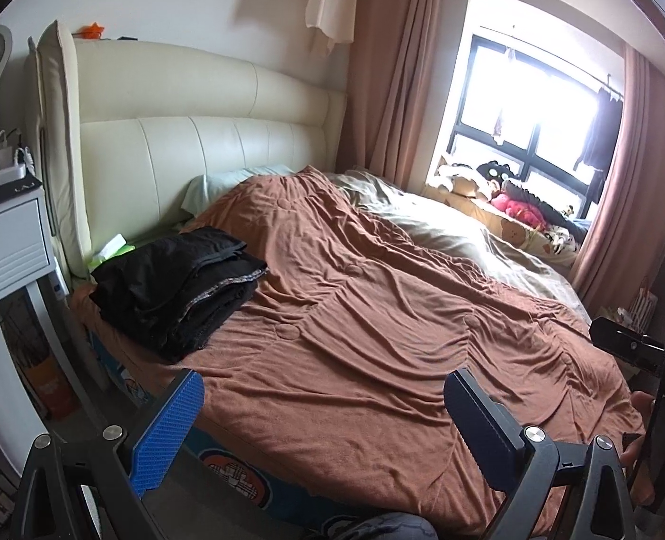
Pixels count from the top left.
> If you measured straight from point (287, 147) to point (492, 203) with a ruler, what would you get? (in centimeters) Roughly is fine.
Close to 148 centimeters.
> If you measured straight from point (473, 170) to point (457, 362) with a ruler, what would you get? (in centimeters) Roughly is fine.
Close to 159 centimeters.
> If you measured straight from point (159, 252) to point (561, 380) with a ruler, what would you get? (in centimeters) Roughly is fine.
Close to 110 centimeters.
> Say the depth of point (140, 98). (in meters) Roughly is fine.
Roughly 0.61 meters from the viewpoint.
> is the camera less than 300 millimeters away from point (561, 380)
no
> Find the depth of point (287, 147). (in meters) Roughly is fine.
I'd estimate 1.38 meters.
